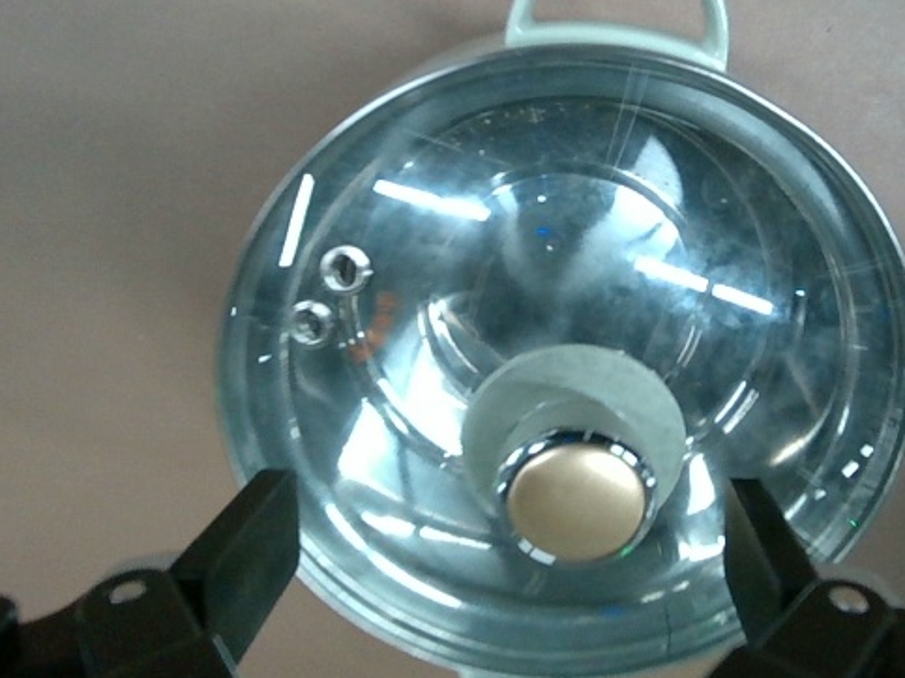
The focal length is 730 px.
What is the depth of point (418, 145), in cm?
23.3
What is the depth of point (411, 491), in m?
0.277
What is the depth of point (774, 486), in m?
0.277
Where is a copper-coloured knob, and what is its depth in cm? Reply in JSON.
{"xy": [572, 495], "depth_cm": 19.2}
